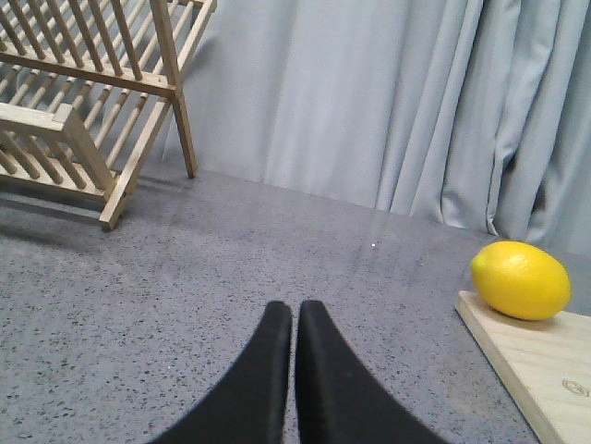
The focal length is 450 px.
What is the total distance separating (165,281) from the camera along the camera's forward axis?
376 mm

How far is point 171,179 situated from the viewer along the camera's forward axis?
677 millimetres

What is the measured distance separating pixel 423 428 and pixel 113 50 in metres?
0.509

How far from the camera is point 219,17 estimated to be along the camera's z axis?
27.99 inches

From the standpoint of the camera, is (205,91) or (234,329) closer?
(234,329)

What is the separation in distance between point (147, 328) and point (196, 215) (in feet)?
0.818

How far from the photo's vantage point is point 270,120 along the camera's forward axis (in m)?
0.771

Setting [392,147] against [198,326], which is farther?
[392,147]

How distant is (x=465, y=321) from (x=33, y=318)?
1.126 ft

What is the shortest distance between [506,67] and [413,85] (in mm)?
135

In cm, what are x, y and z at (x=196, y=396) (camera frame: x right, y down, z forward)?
(-5.6, 10.8, 25.7)

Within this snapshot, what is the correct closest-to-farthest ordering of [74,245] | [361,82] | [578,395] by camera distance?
[578,395]
[74,245]
[361,82]

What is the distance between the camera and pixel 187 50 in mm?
599

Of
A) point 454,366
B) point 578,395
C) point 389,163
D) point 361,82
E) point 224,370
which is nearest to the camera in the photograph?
point 224,370

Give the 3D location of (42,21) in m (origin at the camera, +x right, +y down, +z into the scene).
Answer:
(-0.256, -0.183, 0.464)

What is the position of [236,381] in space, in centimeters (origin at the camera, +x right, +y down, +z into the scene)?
(-1.0, 2.9, 7.6)

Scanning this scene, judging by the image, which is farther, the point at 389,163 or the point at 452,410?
the point at 389,163

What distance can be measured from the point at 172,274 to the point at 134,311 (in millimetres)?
68

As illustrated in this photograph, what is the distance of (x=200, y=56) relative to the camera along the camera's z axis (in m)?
0.725

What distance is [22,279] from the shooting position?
335 mm

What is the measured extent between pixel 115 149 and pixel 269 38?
1.099 ft

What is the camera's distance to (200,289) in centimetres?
37.6

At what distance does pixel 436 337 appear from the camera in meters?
0.382
